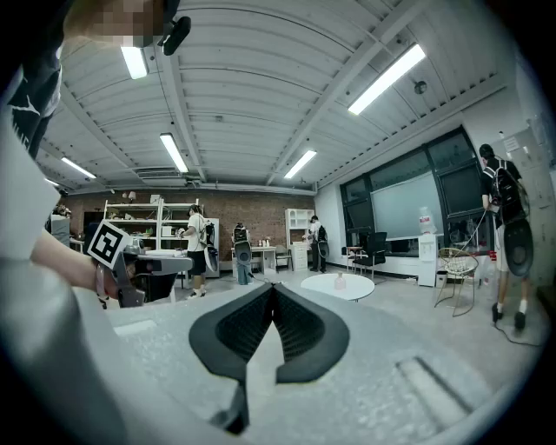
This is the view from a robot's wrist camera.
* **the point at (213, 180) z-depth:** 381.4 cm
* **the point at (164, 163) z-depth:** 255.8 cm
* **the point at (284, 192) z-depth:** 420.5 cm
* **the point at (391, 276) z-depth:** 211.0 cm
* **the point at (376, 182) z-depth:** 280.5 cm
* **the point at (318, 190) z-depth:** 461.7 cm
